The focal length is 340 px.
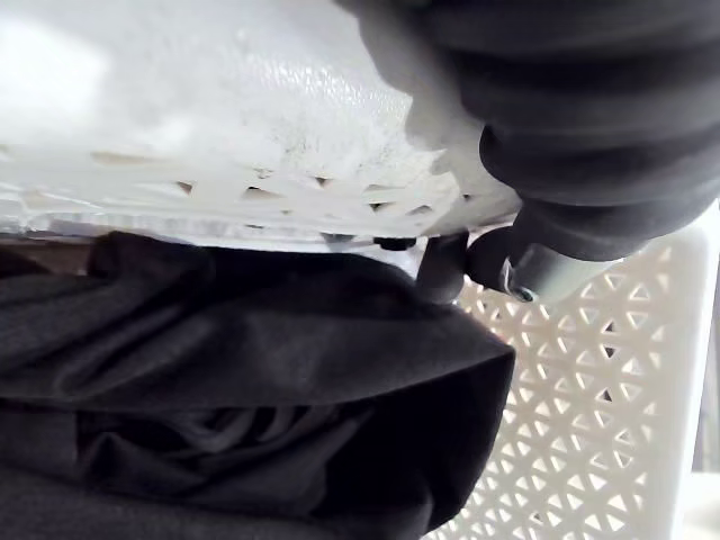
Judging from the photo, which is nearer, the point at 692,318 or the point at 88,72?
the point at 88,72

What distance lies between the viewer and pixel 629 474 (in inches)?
5.51

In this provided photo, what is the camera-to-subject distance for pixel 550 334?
162 mm

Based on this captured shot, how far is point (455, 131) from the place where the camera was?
6.5 cm

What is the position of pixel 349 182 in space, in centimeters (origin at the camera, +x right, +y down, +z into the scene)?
(-0.4, -2.1, 7.4)

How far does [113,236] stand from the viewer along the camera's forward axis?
0.097m

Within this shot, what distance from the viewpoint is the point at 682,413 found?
12.6cm

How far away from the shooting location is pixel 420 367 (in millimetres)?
113

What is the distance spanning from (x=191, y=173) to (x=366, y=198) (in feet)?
0.123

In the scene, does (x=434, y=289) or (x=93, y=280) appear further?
(x=434, y=289)

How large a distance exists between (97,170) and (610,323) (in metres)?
0.176

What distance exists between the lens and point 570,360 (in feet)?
0.511

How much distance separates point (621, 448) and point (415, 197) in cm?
14.3

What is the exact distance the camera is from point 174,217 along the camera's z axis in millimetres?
89

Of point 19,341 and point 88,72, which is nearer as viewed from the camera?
point 88,72

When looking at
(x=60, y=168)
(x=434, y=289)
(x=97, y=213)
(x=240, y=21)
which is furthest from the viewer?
(x=434, y=289)

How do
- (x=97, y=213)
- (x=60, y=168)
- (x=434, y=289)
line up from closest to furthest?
(x=60, y=168), (x=97, y=213), (x=434, y=289)

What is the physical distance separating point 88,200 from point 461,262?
107 millimetres

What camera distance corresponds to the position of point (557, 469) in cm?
16.2

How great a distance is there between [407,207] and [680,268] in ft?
0.364

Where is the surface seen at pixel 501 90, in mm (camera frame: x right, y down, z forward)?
(18, -26, 47)

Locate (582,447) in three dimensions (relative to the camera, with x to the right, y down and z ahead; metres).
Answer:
(0.097, 0.076, 0.154)

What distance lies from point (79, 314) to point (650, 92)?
0.118 meters
